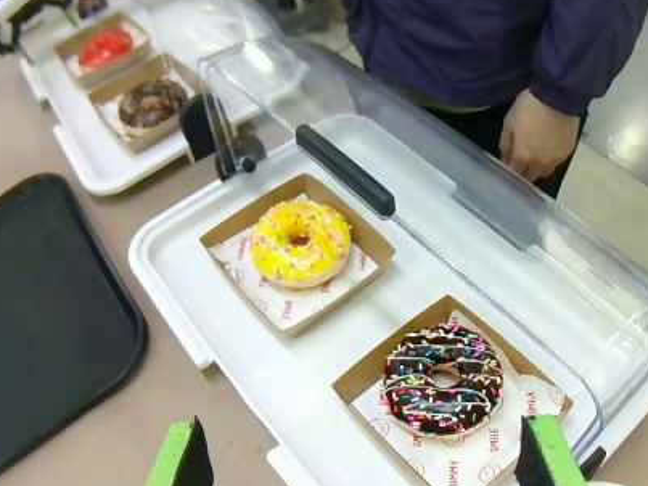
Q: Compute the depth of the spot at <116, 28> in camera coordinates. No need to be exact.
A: Its depth is about 0.90 metres.
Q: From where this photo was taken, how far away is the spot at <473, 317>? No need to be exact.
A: Estimated at 0.46 metres.
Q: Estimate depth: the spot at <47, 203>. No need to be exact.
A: Around 0.67 metres.
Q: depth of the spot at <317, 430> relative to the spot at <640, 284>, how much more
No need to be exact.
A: Close to 0.13 metres.
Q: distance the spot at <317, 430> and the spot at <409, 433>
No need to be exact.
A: Best guess: 0.07 metres.
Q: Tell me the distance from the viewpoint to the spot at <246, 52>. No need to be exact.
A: Looks like 0.49 metres.
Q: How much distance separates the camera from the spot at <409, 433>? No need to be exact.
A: I'd estimate 0.44 metres.
